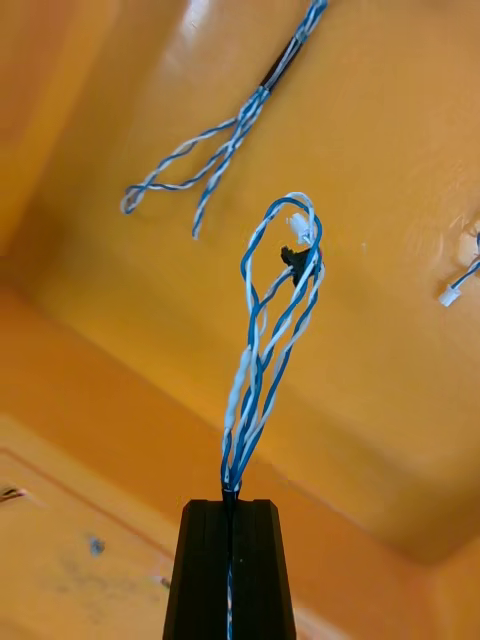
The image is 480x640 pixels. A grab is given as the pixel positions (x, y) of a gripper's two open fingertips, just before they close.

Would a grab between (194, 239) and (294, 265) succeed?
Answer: No

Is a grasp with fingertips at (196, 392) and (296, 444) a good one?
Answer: Yes

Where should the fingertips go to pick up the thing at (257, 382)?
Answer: [[249, 309], [347, 328]]

